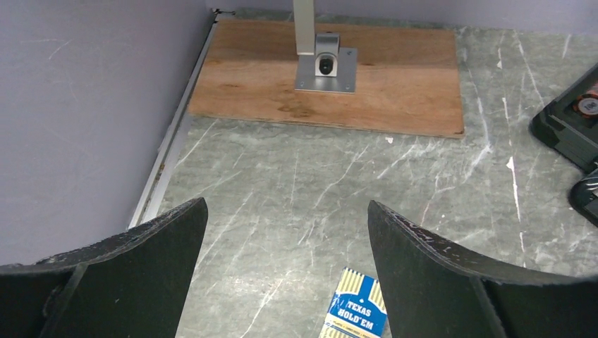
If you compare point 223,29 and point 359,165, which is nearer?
point 359,165

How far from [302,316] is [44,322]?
0.356 m

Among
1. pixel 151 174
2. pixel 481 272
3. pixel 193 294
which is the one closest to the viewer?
pixel 481 272

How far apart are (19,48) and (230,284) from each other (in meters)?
0.336

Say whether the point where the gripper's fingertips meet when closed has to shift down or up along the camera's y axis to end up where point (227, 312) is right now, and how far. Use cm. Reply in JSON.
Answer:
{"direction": "down", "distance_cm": 16.1}

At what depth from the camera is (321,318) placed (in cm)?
37.3

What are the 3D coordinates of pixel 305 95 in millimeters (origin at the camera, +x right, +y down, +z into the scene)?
(12, -125, 502)

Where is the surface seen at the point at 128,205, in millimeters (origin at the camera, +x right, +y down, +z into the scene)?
(-261, 53, 466)

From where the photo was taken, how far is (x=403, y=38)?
544 millimetres

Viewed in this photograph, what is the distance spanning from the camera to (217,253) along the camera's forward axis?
414 millimetres

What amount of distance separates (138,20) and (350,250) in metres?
0.444

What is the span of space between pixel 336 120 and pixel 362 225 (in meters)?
0.170

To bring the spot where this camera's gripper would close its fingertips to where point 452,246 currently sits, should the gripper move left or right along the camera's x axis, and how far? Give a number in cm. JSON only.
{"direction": "right", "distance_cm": 5.2}

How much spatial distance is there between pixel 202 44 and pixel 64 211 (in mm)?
416

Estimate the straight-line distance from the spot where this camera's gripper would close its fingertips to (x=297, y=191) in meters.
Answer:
0.296

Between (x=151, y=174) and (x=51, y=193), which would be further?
(x=151, y=174)

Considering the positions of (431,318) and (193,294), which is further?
(193,294)

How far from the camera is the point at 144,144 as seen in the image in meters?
0.485

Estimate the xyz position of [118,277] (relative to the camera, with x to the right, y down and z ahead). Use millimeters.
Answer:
(-46, 28, 78)

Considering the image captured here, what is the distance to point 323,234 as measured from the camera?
1.366ft

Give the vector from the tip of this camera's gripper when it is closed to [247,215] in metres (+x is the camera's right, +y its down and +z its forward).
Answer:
(-0.067, 0.046, 0.286)

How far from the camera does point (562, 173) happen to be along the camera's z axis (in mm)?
433

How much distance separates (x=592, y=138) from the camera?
396 millimetres

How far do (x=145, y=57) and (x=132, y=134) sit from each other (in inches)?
4.76

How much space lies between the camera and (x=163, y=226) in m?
0.104

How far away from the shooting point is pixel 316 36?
460mm

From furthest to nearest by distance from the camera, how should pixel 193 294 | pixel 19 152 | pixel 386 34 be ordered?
1. pixel 386 34
2. pixel 193 294
3. pixel 19 152
